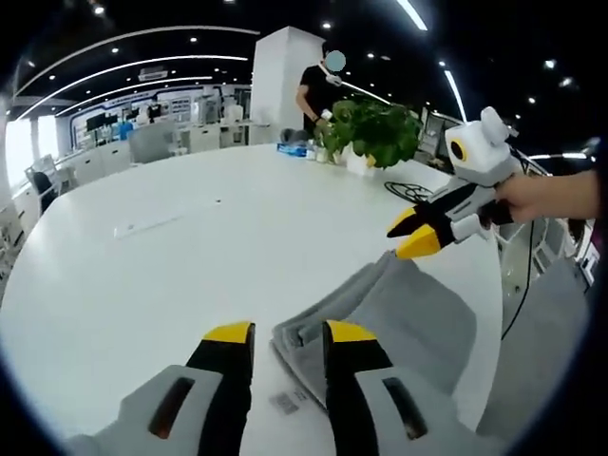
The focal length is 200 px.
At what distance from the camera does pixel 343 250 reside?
312 mm

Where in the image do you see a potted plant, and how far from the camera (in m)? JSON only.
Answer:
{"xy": [375, 128], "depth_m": 0.550}

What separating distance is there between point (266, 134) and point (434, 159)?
16.834 ft

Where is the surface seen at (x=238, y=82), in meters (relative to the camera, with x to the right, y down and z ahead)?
(-1.710, -4.410, 4.562)

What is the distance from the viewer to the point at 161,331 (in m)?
0.158

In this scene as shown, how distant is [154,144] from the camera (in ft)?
5.343

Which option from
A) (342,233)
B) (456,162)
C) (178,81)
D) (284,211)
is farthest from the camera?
(178,81)

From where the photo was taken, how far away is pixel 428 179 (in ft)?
2.995

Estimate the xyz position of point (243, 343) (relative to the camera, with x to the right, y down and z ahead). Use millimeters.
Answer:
(-25, 53, 82)

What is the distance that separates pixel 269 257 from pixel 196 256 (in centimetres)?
10.7

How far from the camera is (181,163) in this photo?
65.8 centimetres

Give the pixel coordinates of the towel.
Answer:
[394,313]

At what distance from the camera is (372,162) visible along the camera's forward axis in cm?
61.8

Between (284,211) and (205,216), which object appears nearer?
(205,216)

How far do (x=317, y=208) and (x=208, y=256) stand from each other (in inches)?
9.79

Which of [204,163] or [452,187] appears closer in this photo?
[452,187]

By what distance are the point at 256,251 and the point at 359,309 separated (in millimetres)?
167

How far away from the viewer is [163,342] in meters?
0.148

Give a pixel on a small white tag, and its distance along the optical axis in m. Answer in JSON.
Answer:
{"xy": [284, 402], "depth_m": 0.123}

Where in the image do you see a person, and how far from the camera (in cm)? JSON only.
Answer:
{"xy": [313, 85], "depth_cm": 131.6}

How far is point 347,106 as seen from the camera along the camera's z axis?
628mm
